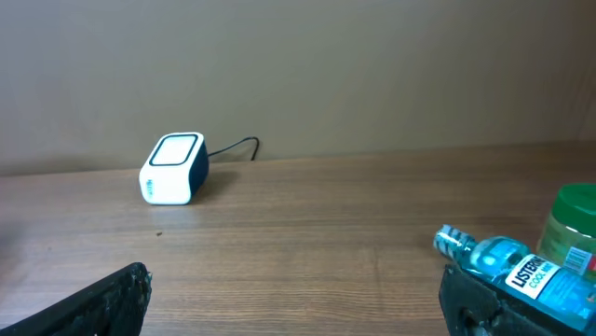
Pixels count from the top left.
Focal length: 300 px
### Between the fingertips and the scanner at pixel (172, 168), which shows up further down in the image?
In the image, the fingertips appear further down.

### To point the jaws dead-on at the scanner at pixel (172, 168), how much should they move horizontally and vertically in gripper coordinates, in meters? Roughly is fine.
You'd move 0.20 meters left and 0.13 meters down.

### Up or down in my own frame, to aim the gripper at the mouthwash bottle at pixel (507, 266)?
You'd move down.

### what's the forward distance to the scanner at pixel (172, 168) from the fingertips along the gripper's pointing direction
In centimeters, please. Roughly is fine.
Close to 37 centimeters.

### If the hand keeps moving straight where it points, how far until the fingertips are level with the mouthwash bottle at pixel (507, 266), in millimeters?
Approx. 140 millimeters.

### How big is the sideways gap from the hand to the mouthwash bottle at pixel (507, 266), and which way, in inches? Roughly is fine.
That's 8 inches right.

